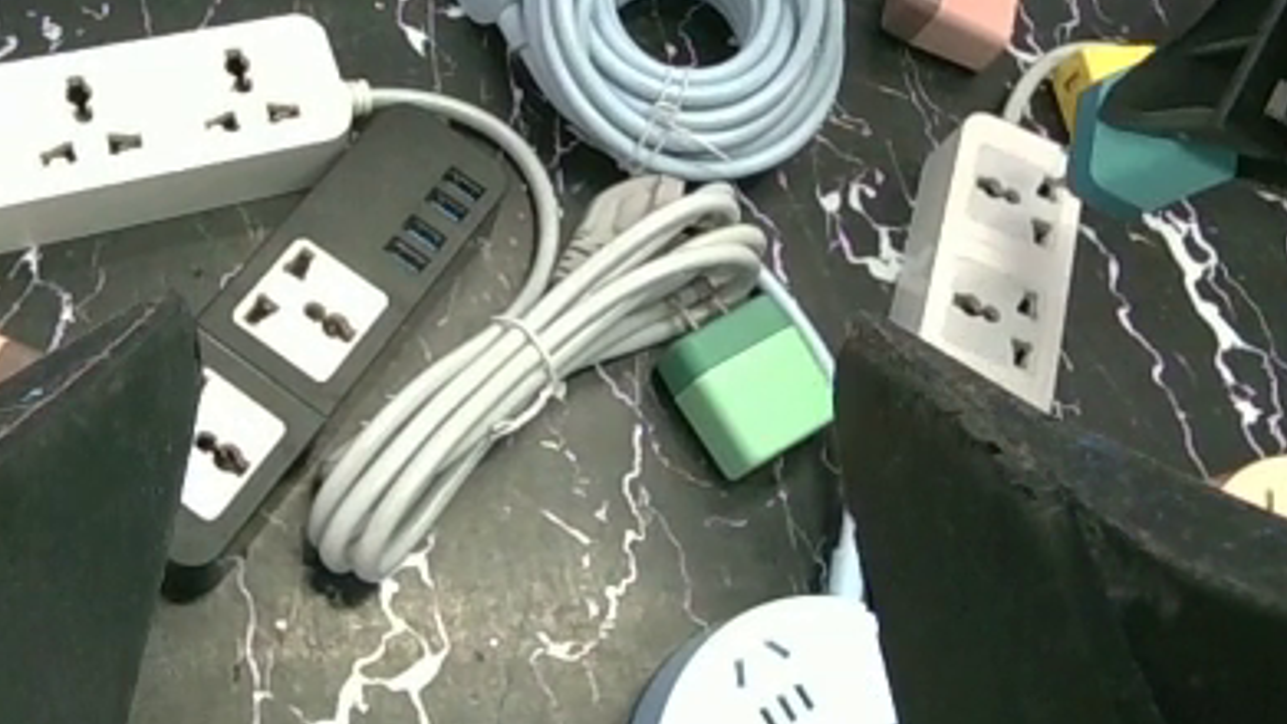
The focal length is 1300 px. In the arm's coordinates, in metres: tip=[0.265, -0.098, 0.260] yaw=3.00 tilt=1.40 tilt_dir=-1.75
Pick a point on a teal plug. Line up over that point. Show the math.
Teal plug: at (1124, 172)
Spot straight below the gripper: (316, 681)
Gap right in the image ≈ 0.221 m
Gap up in the image ≈ 0.140 m
Image right, in the arm's axes = (cos(yaw), sin(yaw)) = (cos(3.00), sin(3.00)) = (-0.990, 0.141)
Image up, in the arm's axes = (-sin(yaw), cos(yaw)) = (-0.141, -0.990)
Move = gap right × image right + gap up × image up = 0.221 × (-0.990, 0.141) + 0.140 × (-0.141, -0.990) = (-0.239, -0.107) m
Goal = tip + move = (0.265, -0.098) + (-0.239, -0.107) = (0.026, -0.205) m
Distance to move = √((-0.239)² + (-0.107)²) = 0.262 m
Lined up before moving (within 0.02 m)? 0.262 ≥ 0.02, so no
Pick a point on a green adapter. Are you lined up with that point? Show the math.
Green adapter: at (742, 376)
Spot straight below the gripper: (316, 681)
Gap right in the image ≈ 0.121 m
Gap up in the image ≈ 0.091 m
Image right, in the arm's axes = (cos(yaw), sin(yaw)) = (cos(3.00), sin(3.00)) = (-0.990, 0.141)
Image up, in the arm's axes = (-sin(yaw), cos(yaw)) = (-0.141, -0.990)
Move = gap right × image right + gap up × image up = 0.121 × (-0.990, 0.141) + 0.091 × (-0.141, -0.990) = (-0.133, -0.073) m
Goal = tip + move = (0.265, -0.098) + (-0.133, -0.073) = (0.132, -0.171) m
Distance to move = √((-0.133)² + (-0.073)²) = 0.152 m
Lined up (within 0.02 m)? 0.152 ≥ 0.02, so no
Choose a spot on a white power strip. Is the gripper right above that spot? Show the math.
White power strip: at (4, 156)
Spot straight below the gripper: (316, 681)
Gap right in the image ≈ -0.106 m
Gap up in the image ≈ 0.136 m
Image right, in the arm's axes = (cos(yaw), sin(yaw)) = (cos(3.00), sin(3.00)) = (-0.990, 0.141)
Image up, in the arm's axes = (-sin(yaw), cos(yaw)) = (-0.141, -0.990)
Move = gap right × image right + gap up × image up = -0.106 × (-0.990, 0.141) + 0.136 × (-0.141, -0.990) = (0.086, -0.150) m
Goal = tip + move = (0.265, -0.098) + (0.086, -0.150) = (0.351, -0.248) m
Distance to move = √(0.086² + (-0.150)²) = 0.173 m
Lined up (within 0.02 m)? 0.173 ≥ 0.02, so no
